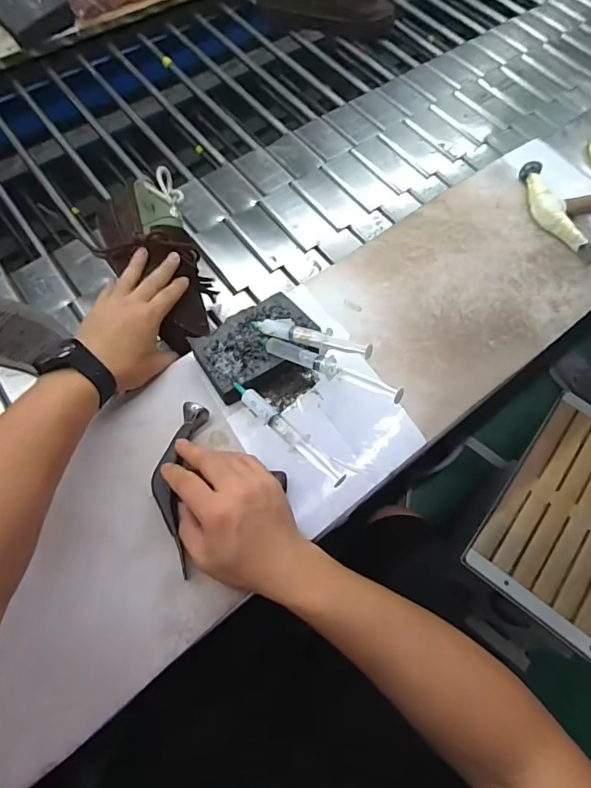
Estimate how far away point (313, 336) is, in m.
0.448
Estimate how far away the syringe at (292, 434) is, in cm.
42.7
